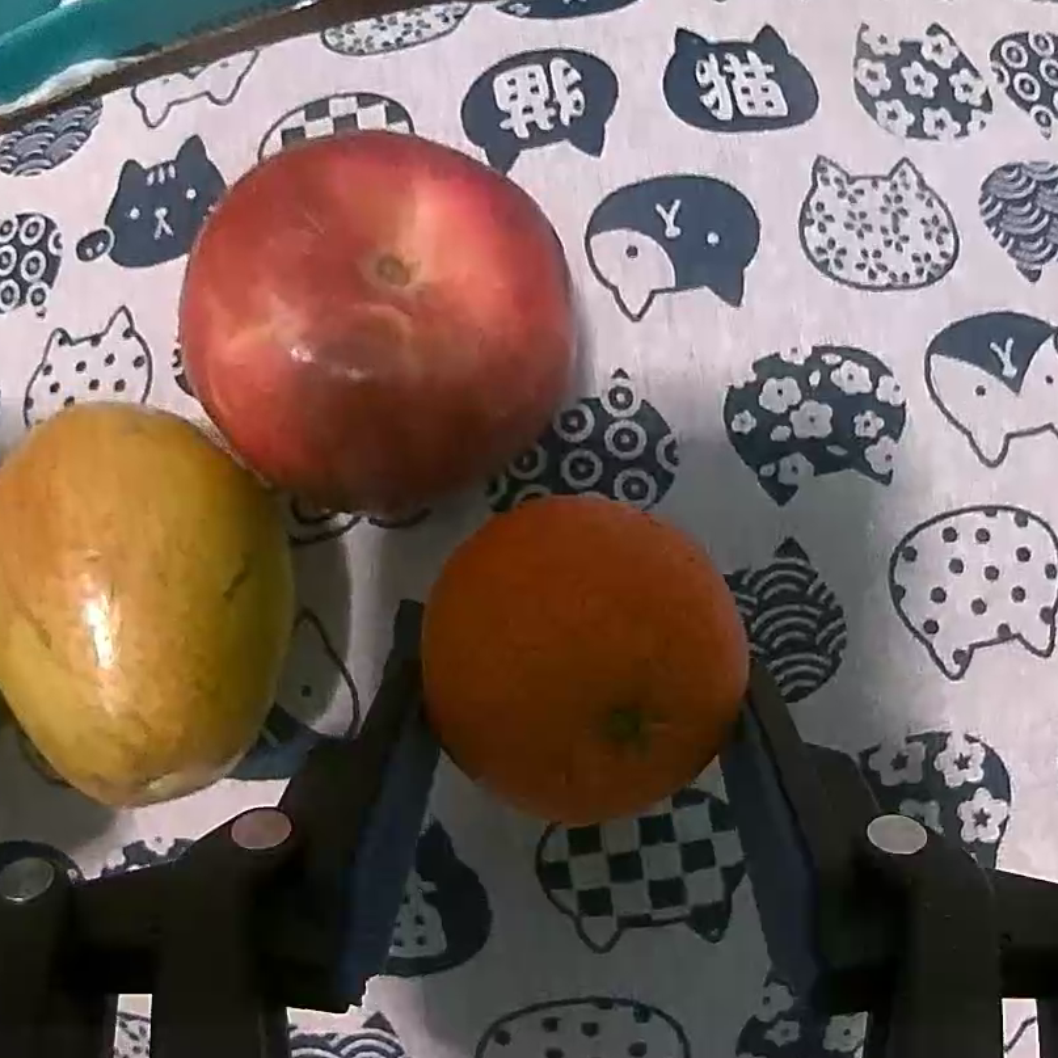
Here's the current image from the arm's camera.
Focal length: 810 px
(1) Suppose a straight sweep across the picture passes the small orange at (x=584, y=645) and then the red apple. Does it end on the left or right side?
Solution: Left.
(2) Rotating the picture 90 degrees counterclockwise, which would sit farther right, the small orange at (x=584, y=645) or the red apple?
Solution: The small orange.
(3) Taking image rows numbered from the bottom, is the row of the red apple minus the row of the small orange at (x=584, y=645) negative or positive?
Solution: Positive.
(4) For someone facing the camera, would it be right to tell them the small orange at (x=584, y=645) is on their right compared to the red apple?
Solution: No.
